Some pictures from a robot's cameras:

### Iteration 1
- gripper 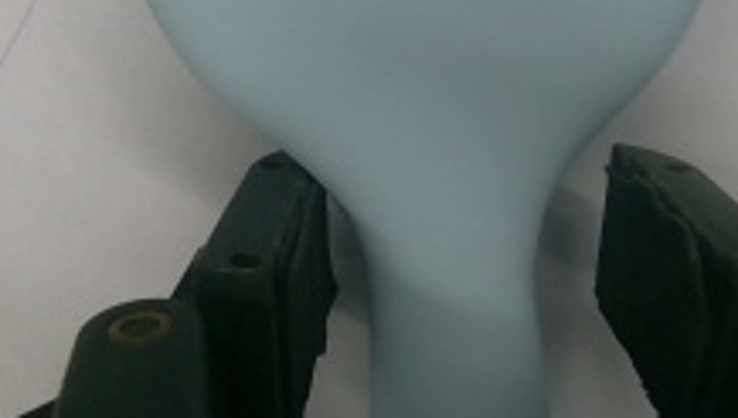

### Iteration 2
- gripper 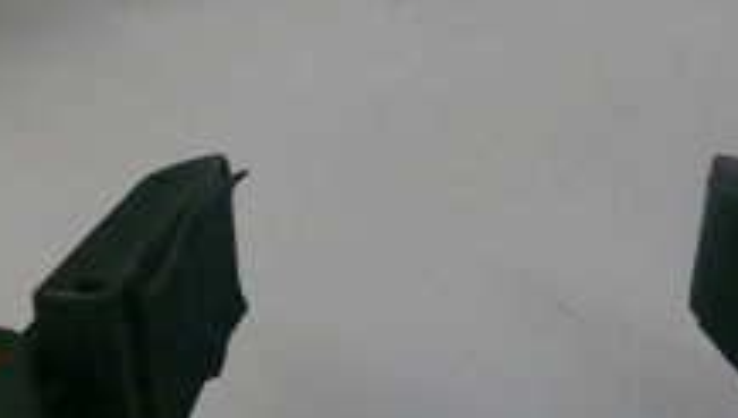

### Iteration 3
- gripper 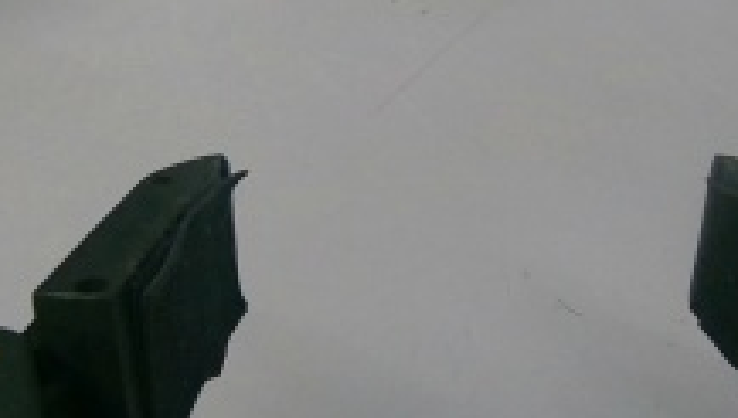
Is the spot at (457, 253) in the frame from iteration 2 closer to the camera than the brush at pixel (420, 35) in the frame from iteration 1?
No.
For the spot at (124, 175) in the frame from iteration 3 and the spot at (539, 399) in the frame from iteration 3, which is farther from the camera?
The spot at (124, 175) in the frame from iteration 3.
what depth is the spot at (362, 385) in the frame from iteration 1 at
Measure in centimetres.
11.2 centimeters.
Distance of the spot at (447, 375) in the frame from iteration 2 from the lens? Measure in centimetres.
16.2 centimeters.
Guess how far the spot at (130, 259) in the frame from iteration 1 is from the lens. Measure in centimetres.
11.6 centimeters.
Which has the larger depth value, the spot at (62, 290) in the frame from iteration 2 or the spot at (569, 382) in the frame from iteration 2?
The spot at (569, 382) in the frame from iteration 2.
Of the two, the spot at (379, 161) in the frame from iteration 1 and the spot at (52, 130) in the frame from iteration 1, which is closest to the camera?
The spot at (379, 161) in the frame from iteration 1.
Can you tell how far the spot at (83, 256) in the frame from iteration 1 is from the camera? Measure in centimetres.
11.6 centimeters.
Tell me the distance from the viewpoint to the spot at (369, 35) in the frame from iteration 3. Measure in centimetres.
28.1 centimeters.
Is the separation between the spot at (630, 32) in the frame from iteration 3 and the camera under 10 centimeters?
No.
